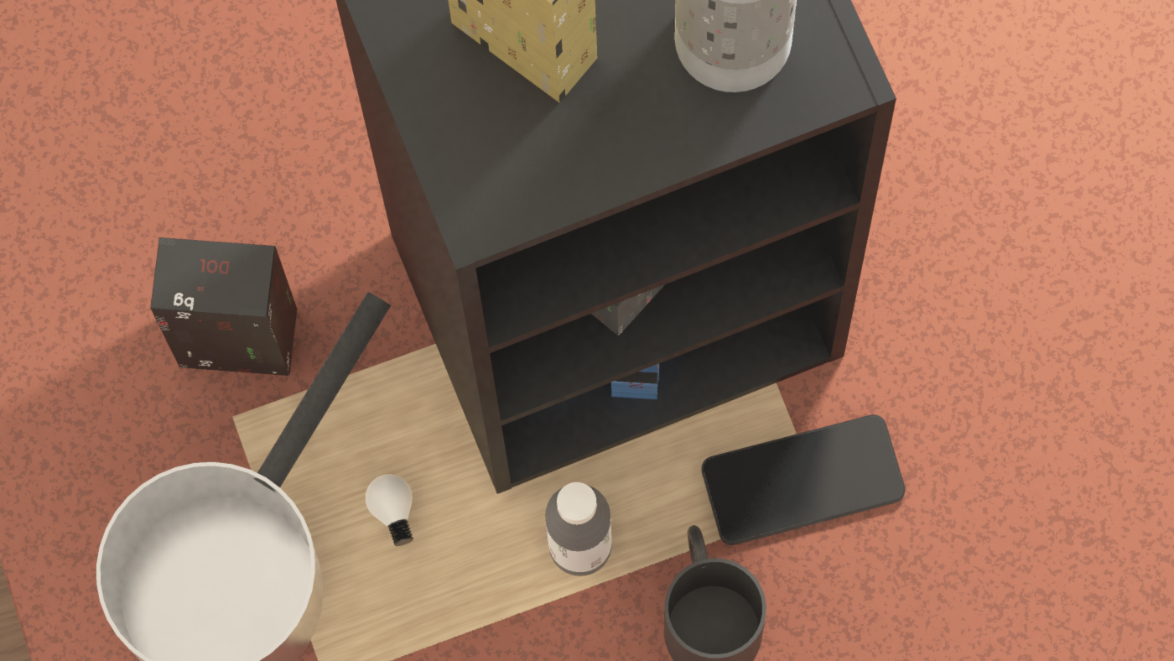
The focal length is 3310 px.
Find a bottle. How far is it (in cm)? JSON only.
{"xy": [579, 529], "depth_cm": 254.1}
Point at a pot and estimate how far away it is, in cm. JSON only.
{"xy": [225, 544], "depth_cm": 266.7}
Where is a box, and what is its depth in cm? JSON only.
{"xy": [224, 305], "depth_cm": 255.4}
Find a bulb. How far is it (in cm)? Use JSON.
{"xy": [392, 506], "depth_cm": 264.2}
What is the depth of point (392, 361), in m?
2.712
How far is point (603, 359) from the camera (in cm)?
249.4
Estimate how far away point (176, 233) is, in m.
2.749
